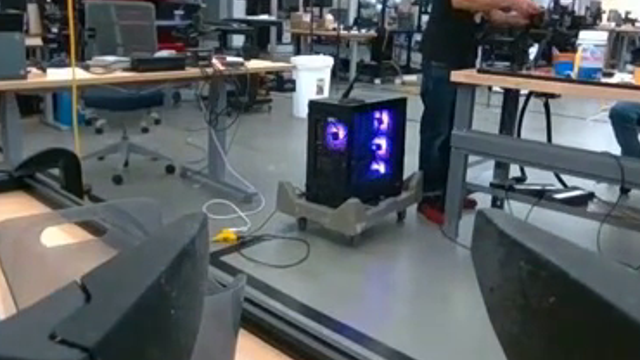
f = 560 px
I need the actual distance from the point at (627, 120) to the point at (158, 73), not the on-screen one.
Around 2.164 m, point to point.

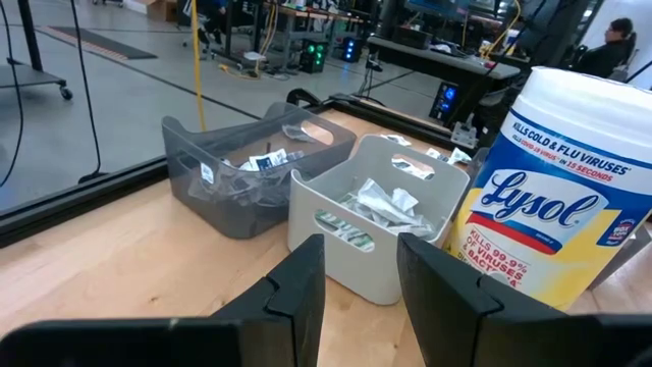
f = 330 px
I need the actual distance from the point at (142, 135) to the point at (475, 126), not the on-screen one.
Around 1.977 m, point to point.

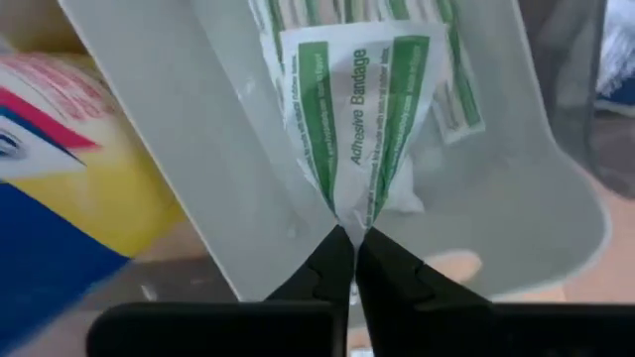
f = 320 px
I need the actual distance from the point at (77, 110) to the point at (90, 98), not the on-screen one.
Around 0.009 m, point to point.

